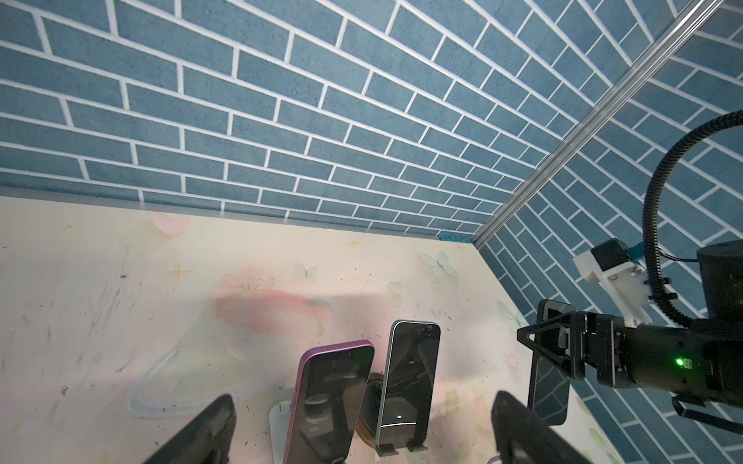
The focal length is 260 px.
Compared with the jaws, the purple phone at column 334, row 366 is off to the left.
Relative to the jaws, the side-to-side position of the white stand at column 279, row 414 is 0.10 m to the left.
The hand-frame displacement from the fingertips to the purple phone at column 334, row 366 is 0.02 m to the left, 0.10 m down and 0.09 m forward.
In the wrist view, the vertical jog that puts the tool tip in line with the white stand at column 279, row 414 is 0.22 m down.
